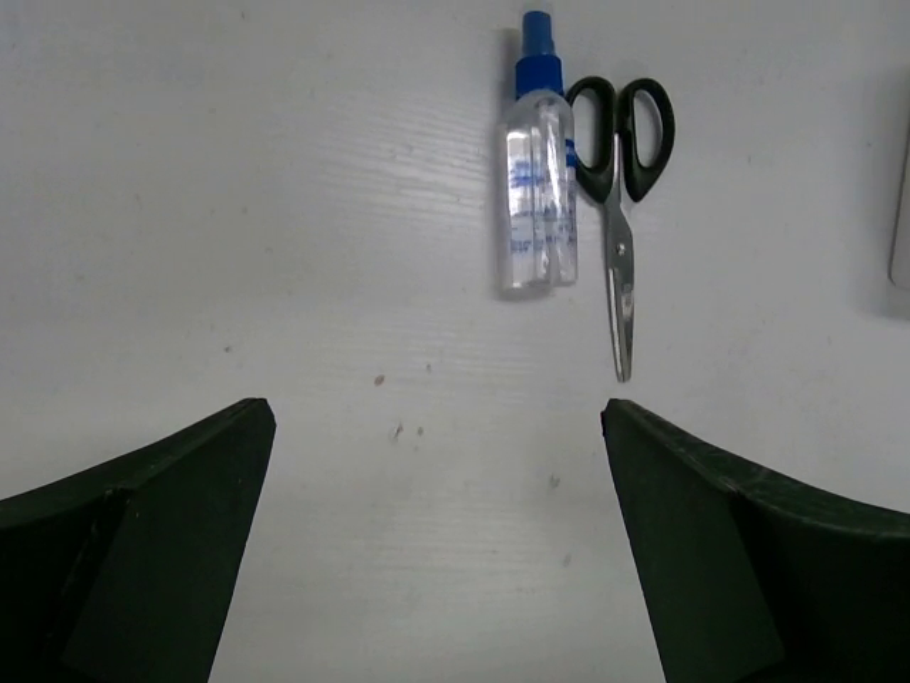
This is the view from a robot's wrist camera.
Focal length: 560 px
(1) From the wrist camera view, how far is the bottle at (538,124) from the fingertips?
a. 166mm b. 349mm
Solution: a
(2) The scissors at (617,160) is to the right of the end effector, true?
a. No b. Yes
Solution: b
(3) How far forward until the jaws are level with the scissors at (617,160)?
a. 174mm b. 80mm
Solution: a
